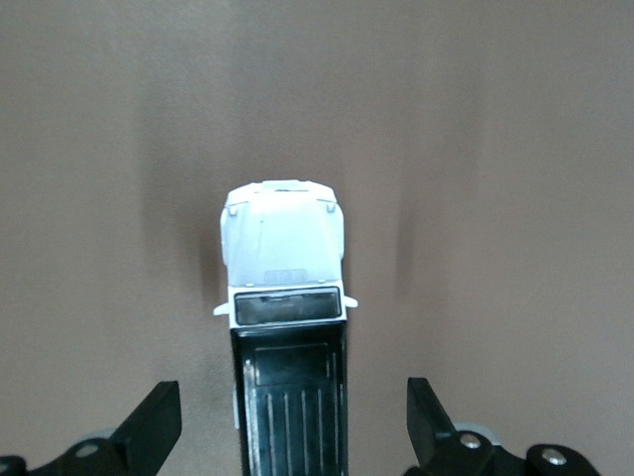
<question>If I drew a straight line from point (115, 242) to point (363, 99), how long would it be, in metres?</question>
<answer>Roughly 0.129 m</answer>
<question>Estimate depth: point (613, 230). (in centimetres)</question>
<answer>Roughly 20.5 cm</answer>
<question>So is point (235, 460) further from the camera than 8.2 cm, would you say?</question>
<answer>Yes</answer>
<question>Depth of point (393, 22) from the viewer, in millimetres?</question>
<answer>Roughly 170 mm</answer>
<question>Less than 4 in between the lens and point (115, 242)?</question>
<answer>No</answer>
